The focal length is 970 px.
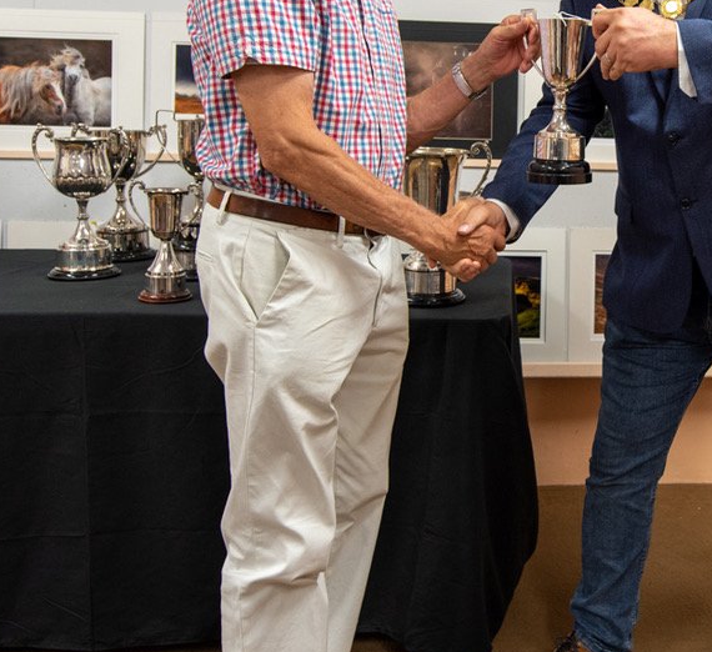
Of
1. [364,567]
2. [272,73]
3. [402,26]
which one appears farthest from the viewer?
[402,26]

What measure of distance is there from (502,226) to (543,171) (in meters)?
0.17

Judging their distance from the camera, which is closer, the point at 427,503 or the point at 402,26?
the point at 427,503

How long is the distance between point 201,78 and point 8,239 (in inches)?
81.9

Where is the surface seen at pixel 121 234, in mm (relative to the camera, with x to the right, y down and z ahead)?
(-713, -285, 3045)

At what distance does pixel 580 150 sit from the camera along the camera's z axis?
2032 millimetres

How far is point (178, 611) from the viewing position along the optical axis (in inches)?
97.7

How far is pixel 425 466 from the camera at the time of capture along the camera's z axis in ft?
7.85

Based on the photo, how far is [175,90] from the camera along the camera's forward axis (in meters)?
3.46

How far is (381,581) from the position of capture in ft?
8.25

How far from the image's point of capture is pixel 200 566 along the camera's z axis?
96.5 inches

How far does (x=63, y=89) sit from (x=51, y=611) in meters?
1.81

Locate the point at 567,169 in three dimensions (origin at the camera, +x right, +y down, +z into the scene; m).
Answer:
(0.44, -0.32, 1.96)

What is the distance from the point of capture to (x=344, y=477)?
1.96 metres

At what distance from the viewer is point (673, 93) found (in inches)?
76.5

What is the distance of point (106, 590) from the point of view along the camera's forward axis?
2.46 meters

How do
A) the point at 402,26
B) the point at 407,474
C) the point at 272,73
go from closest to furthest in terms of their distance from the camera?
the point at 272,73 → the point at 407,474 → the point at 402,26

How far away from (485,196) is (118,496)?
44.2 inches

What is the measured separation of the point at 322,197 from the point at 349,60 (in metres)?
0.25

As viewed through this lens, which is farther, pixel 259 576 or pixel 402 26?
pixel 402 26

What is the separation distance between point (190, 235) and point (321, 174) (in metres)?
1.27

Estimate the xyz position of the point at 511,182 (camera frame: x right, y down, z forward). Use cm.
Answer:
(35, -32, 217)

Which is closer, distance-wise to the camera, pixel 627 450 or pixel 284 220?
pixel 284 220
